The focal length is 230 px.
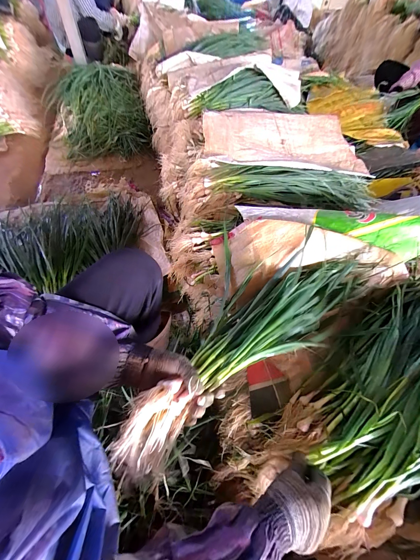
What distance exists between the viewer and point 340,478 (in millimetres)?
382

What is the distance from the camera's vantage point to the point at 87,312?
1.201 feet

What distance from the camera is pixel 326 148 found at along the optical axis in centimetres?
93.8

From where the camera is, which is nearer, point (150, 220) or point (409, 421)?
point (409, 421)

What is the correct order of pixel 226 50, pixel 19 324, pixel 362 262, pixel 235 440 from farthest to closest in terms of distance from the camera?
pixel 226 50 > pixel 362 262 > pixel 235 440 > pixel 19 324

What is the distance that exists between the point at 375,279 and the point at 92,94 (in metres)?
1.703

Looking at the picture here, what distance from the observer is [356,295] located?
564mm

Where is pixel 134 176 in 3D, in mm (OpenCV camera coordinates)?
(-431, -594, 1335)

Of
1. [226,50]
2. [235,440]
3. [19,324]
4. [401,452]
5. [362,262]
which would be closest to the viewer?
[19,324]

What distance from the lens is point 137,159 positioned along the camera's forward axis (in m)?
1.392

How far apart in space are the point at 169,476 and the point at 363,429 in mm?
441

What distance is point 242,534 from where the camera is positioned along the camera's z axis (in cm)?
25.3

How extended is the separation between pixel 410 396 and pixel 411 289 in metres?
0.321

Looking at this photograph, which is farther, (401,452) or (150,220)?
(150,220)

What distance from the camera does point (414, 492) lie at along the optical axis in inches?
14.38

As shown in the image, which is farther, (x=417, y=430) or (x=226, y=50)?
(x=226, y=50)

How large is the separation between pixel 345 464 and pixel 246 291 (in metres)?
0.351

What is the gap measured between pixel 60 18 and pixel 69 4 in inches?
4.64

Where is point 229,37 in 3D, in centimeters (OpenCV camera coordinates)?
(9.6, -121.8, 116.7)

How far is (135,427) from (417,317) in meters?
0.625

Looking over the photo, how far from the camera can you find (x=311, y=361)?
0.507 meters

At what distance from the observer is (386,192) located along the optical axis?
122.0cm

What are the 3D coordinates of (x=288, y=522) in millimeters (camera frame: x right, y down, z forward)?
(96, 297, 285)
